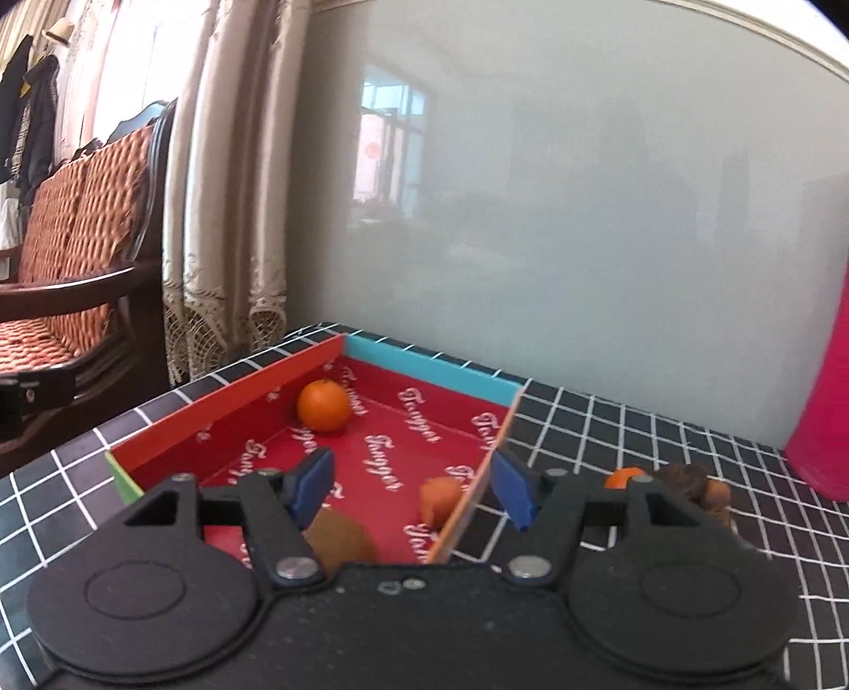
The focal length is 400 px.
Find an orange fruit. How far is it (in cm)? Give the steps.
Location: (322, 401)
Edges: (296, 411), (349, 401)
Apparent size = sqrt((349 - 296)^2 + (411 - 401)^2) = 54 px
Actual size ≈ 4.2 cm
Distance from the camera = focal length * actual size / apparent size = 400 * 4.2 / 54 = 31.1 cm
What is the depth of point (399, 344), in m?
0.507
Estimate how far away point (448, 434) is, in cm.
32.2
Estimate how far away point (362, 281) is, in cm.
56.7
